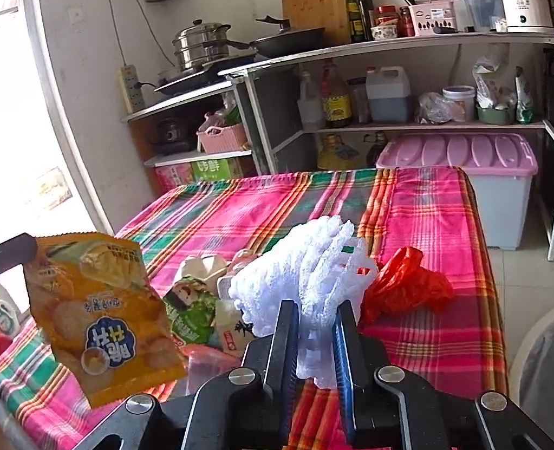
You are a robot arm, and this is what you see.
How far is the red plastic bag at (406, 282) away from the yellow snack bag at (103, 314), in cm? Digits only.
Answer:
22
Is it the red plastic bag at (406, 282) or the yellow snack bag at (103, 314) that's farther from the camera?
Answer:
red plastic bag
Depth reading at the green wrapper at (189, 309), in cm? Digits only.
Answer:
30
what is distance between the green wrapper at (189, 309) and the spot at pixel (83, 39)
I need it in cm. Digits only.
Answer:
149
